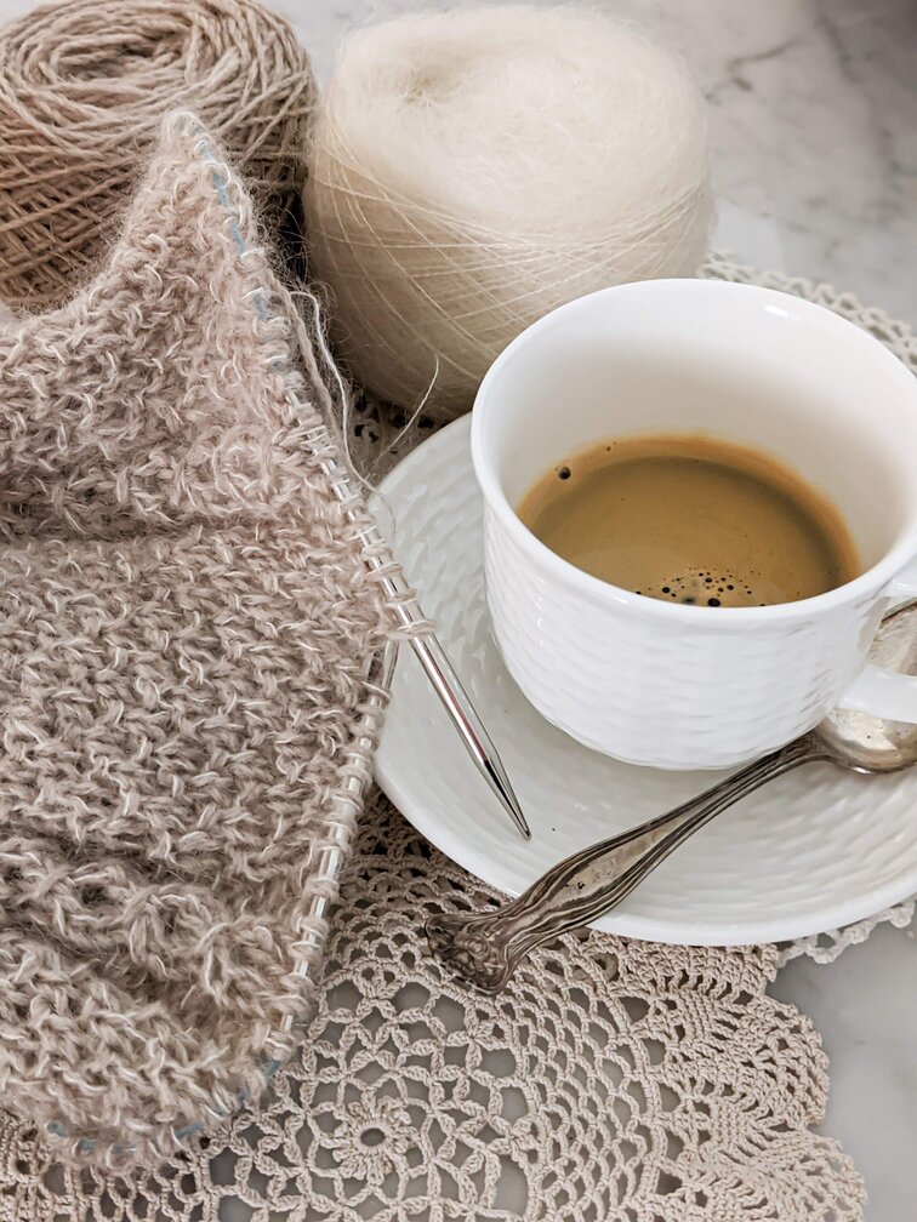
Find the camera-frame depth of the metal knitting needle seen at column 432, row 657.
Approximately 33.7 centimetres.
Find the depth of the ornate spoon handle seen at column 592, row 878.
Approximately 32.8 centimetres.
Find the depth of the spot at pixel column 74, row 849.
Approximately 31.5 centimetres.
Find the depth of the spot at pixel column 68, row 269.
Approximately 39.8 centimetres.
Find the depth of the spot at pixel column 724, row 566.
Approximately 35.5 centimetres.
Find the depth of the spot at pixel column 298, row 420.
Approximately 34.0 centimetres.
